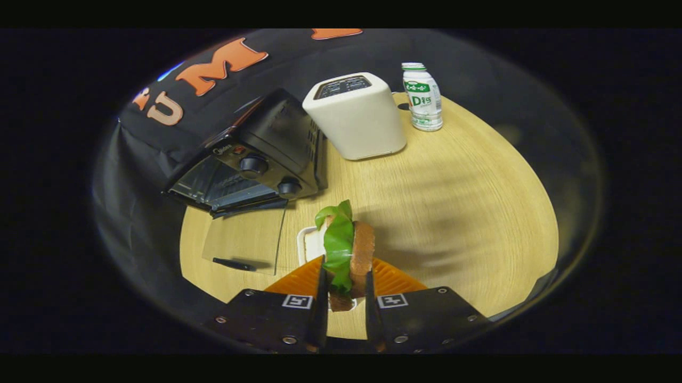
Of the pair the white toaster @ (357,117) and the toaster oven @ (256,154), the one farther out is the white toaster.
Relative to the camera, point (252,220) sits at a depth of 13.3 inches.
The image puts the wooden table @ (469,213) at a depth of 7.5 inches.
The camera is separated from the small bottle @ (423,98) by 8.4 inches.
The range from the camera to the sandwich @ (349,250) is 4.5 inches.
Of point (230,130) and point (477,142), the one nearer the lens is point (230,130).
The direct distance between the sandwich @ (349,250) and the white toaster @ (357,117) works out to 7.3 inches.
